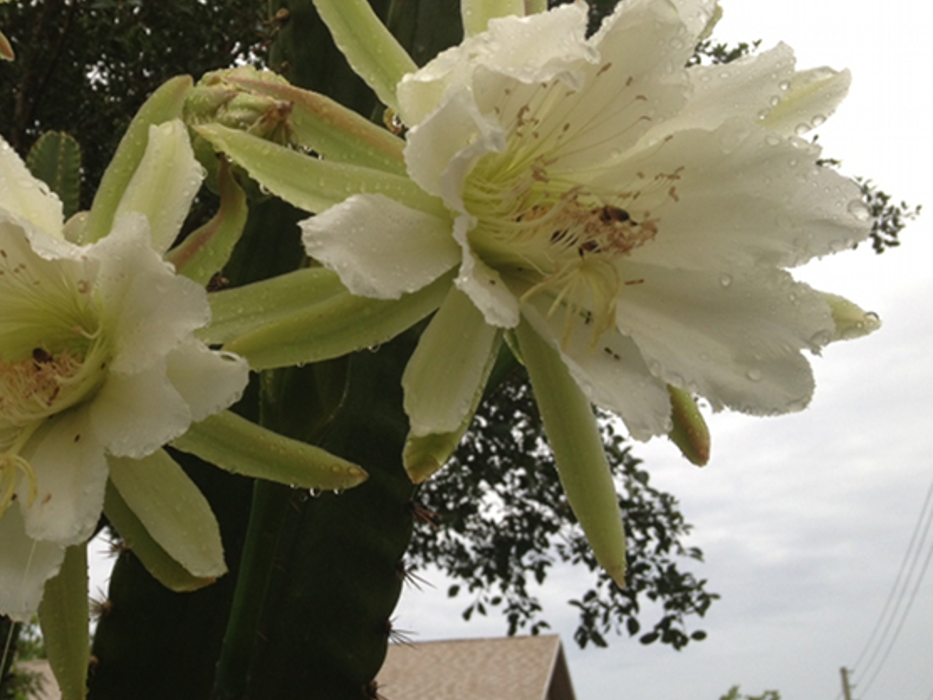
### Any idea how wide the white flower petal at (x=729, y=334) is? A rough figure will do.
It measures about 4 centimetres.

### I'd like to know the width of the large white blossom at (x=611, y=208). A rough figure will do.
Around 15 centimetres across.

### how far away is the large white blossom at (x=611, y=208) from the green sepal at (x=578, y=450)
A rough figure will do.
approx 6 centimetres

### What's the camera's distance to the green sepal at (x=578, y=450)? A rough figure will do.
Approximately 47 centimetres.

